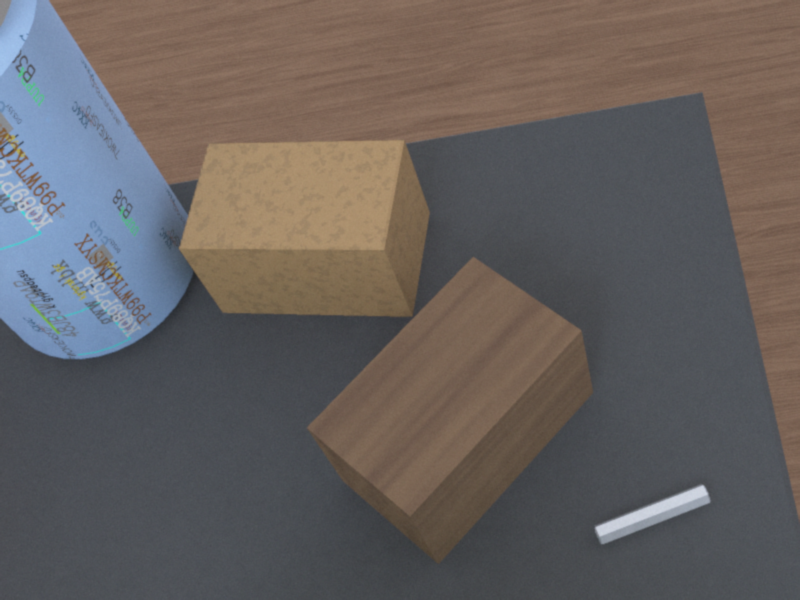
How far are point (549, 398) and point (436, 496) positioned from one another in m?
0.047

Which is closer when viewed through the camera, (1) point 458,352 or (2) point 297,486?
(1) point 458,352

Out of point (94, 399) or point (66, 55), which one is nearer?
point (66, 55)

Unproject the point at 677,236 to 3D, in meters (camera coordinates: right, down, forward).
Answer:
(0.092, -0.021, 0.396)

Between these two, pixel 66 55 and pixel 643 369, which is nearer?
pixel 66 55

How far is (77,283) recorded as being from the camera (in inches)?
15.02

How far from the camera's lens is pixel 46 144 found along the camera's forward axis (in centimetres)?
34.0

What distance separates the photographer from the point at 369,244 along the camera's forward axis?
1.210 feet

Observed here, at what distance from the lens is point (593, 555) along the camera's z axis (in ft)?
1.142

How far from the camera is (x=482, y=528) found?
360 mm

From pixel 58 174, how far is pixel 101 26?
1.609 meters

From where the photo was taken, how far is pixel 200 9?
6.027 ft

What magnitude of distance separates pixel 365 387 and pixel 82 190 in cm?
10.4

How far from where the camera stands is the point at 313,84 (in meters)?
1.705

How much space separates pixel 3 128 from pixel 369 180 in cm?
11.3

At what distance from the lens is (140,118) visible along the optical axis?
174.7 cm

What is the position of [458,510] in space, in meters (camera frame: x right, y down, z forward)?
(0.017, 0.061, 0.346)
